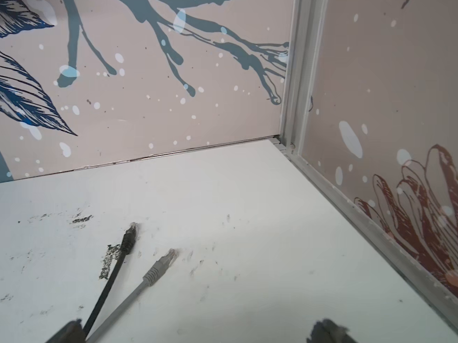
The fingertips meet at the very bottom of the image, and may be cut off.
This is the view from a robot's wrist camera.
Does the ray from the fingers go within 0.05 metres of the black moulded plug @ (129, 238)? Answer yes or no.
no
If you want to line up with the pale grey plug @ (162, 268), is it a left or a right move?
left
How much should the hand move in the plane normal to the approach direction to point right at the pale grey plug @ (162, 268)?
left: 0.037 metres; down: 0.087 metres
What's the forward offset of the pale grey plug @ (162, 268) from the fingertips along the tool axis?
0.128 metres
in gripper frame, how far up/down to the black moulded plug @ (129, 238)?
down: 0.080 metres
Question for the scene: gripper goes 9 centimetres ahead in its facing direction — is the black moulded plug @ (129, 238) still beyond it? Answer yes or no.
yes
